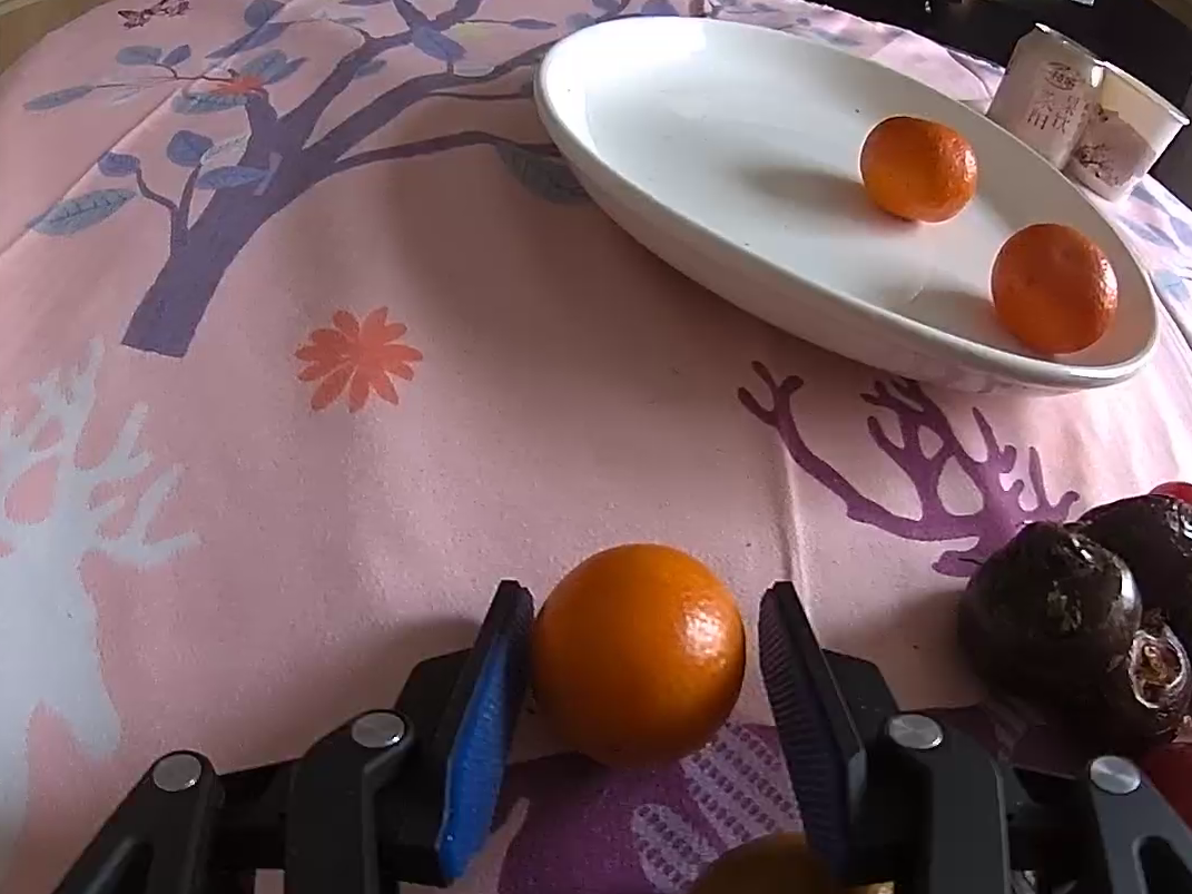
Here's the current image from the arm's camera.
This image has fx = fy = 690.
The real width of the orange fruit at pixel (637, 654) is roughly 3.4 cm.
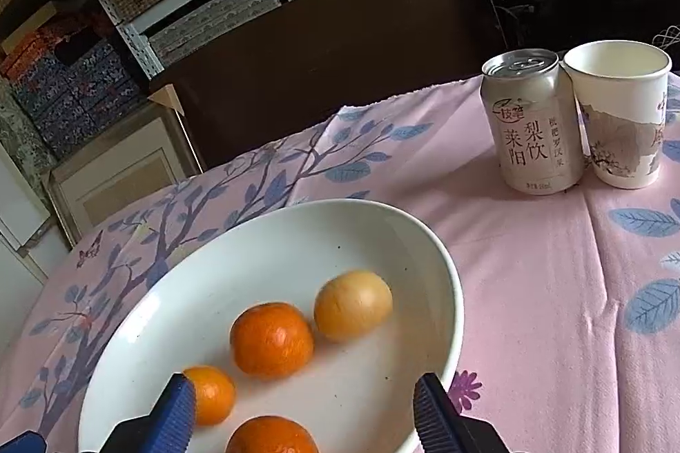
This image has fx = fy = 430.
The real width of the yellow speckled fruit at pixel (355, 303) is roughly 4.5 cm.
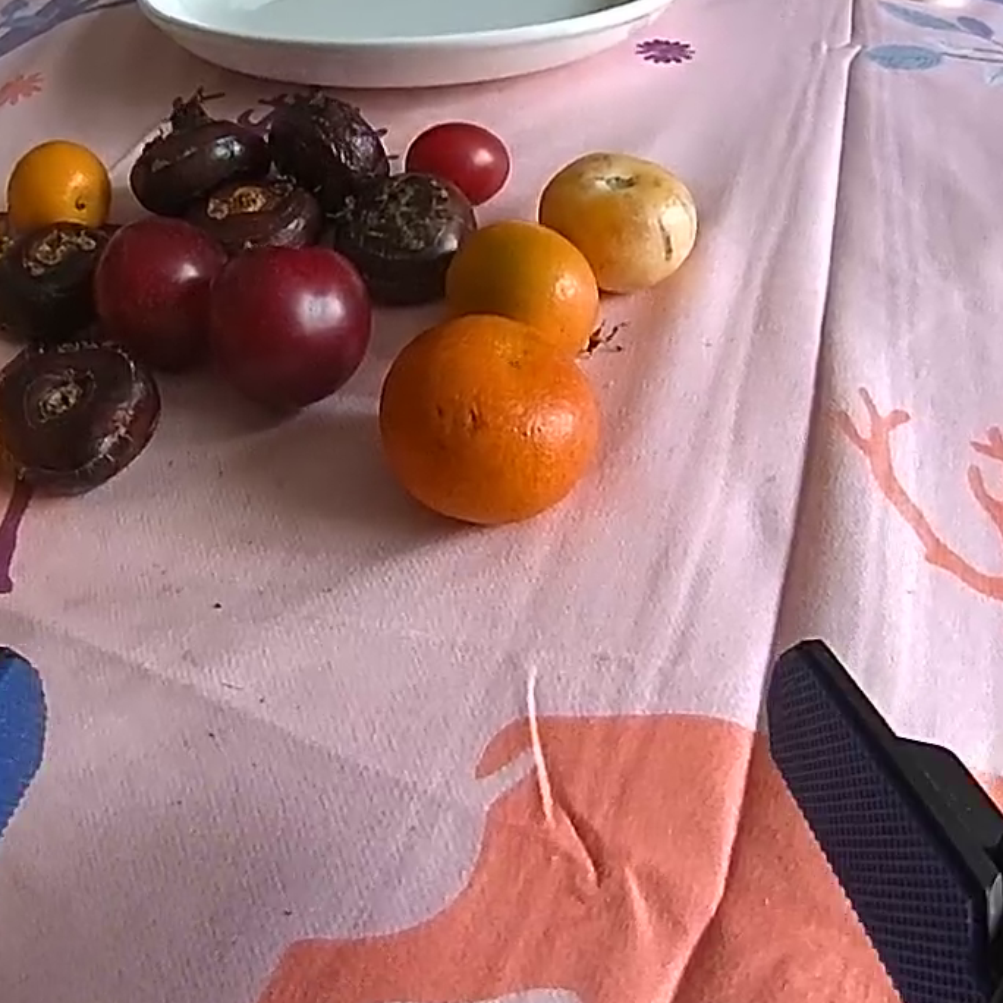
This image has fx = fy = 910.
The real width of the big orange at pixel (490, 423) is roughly 4.5 cm.
